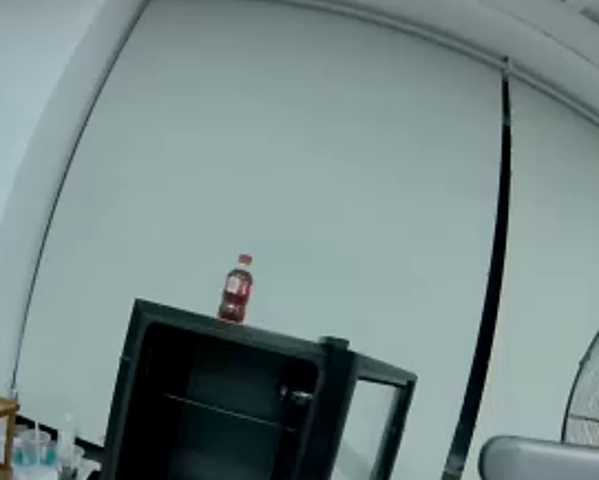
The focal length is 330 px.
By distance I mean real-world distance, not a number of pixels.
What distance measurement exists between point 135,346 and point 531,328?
4.629 ft

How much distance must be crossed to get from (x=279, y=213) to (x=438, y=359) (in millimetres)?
788

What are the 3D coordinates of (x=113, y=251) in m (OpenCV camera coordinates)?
(-0.678, 0.012, 1.146)

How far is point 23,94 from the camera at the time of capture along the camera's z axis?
108.5cm

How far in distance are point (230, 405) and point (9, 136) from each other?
4.120ft

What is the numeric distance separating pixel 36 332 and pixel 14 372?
196mm

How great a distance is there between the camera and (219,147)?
4.274 ft

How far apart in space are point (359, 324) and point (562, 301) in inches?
36.71

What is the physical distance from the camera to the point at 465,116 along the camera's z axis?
147.7 cm

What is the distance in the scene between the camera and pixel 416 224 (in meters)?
1.277

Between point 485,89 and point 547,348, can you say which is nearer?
point 547,348

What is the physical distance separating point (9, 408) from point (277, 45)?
1695 mm

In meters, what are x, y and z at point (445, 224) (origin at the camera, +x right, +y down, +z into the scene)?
(0.564, -0.078, 1.292)

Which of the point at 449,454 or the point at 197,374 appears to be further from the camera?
the point at 449,454

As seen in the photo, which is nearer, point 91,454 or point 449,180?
point 91,454

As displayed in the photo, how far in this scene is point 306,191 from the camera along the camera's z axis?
1273 mm

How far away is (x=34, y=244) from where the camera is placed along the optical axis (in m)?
1.092

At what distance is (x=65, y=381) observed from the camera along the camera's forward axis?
0.977 m

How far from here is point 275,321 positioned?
1.119 m

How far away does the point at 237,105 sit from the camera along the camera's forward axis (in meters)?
1.368

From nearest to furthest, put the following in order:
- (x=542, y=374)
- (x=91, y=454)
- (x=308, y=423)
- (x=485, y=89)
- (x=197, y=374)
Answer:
1. (x=308, y=423)
2. (x=197, y=374)
3. (x=91, y=454)
4. (x=542, y=374)
5. (x=485, y=89)

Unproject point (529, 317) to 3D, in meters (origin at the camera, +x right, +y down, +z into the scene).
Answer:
(0.937, 0.259, 1.205)

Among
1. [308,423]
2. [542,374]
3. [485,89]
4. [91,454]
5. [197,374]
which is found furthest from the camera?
[485,89]
